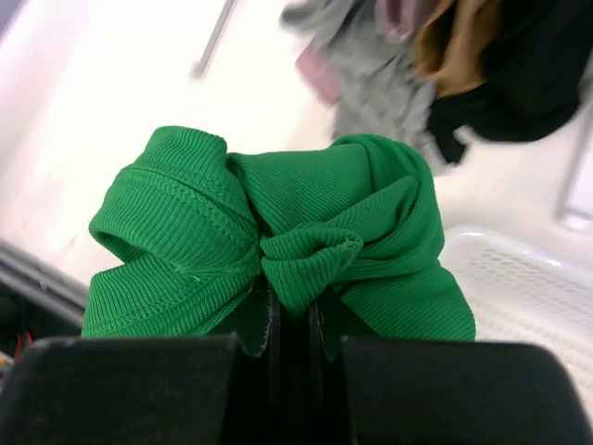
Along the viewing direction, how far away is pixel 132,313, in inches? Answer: 4.5 in
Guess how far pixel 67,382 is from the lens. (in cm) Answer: 3.2 cm
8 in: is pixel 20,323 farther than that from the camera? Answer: yes
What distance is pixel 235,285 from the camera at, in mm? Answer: 114 mm
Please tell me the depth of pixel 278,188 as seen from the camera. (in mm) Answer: 124 mm
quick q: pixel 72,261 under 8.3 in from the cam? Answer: no
